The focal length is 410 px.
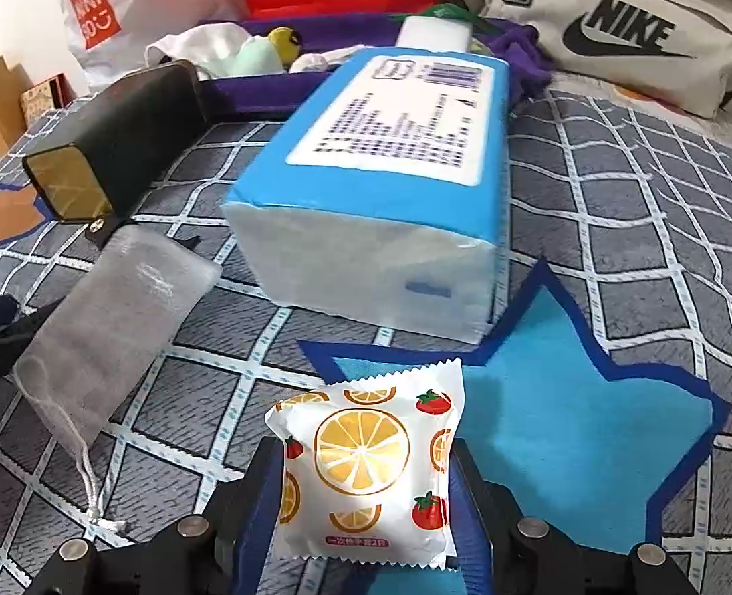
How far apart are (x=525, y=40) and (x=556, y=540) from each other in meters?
0.368

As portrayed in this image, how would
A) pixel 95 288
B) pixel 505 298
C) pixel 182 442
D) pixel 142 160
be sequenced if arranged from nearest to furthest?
pixel 182 442 → pixel 505 298 → pixel 95 288 → pixel 142 160

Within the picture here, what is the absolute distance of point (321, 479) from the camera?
0.107 m

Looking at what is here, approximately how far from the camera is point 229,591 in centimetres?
5.7

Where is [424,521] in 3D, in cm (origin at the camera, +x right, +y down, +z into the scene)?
(1.6, 6.0, 9.9)

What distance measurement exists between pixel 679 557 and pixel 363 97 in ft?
0.688

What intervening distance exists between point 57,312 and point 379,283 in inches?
6.87

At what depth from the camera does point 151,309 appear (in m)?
0.170

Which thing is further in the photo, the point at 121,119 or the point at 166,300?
the point at 121,119

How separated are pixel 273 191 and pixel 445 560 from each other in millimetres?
122

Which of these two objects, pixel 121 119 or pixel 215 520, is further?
pixel 121 119

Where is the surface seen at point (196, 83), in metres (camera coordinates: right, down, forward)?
(-0.122, -0.161, 0.256)

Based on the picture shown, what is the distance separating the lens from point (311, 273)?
0.468ft

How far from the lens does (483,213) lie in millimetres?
113

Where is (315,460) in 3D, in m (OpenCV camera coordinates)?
(-0.014, 0.046, 0.110)

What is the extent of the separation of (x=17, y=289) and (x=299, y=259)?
20.8 cm

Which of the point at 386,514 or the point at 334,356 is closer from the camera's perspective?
the point at 386,514

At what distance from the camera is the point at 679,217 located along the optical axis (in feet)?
0.597

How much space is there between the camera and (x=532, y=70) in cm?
24.0

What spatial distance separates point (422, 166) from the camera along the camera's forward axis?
0.412 feet

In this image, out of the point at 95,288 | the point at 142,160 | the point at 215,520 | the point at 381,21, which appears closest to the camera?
the point at 215,520

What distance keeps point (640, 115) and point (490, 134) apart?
259 mm

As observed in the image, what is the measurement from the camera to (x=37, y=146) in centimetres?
19.5
